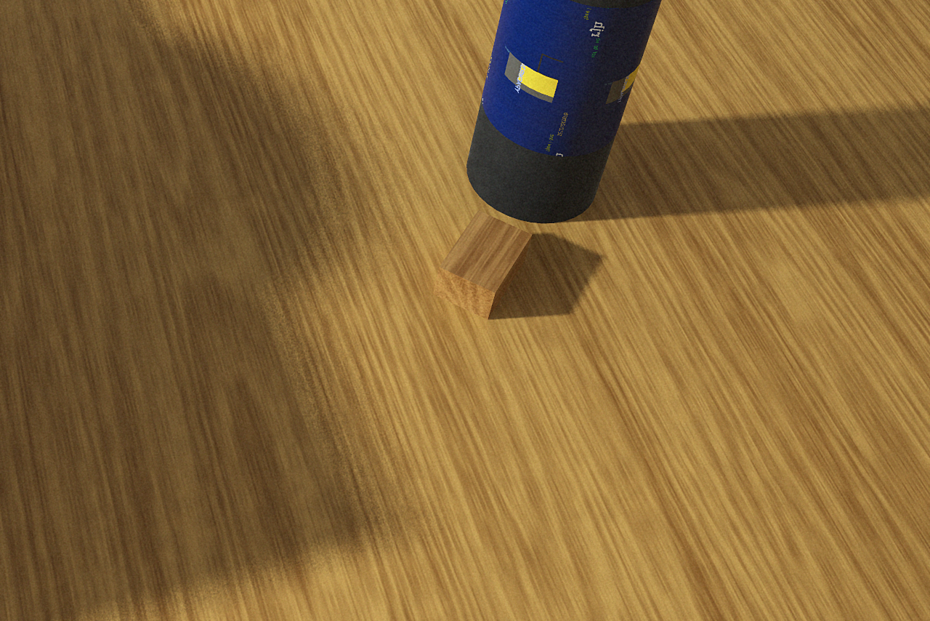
* **camera depth of the surface at (x=541, y=114):** 529 mm.
* **the block near (x=482, y=265) distance from lens:** 530 mm.
* **the surface at (x=308, y=200) depth (from camera):** 560 mm.
* **viewer distance to the surface at (x=630, y=46):** 510 mm.
* **depth of the surface at (x=602, y=85):** 519 mm.
* **the surface at (x=203, y=161) z distance from camera:** 565 mm.
* **Euclidean the surface at (x=504, y=29)–the block near (x=482, y=265):** 94 mm.
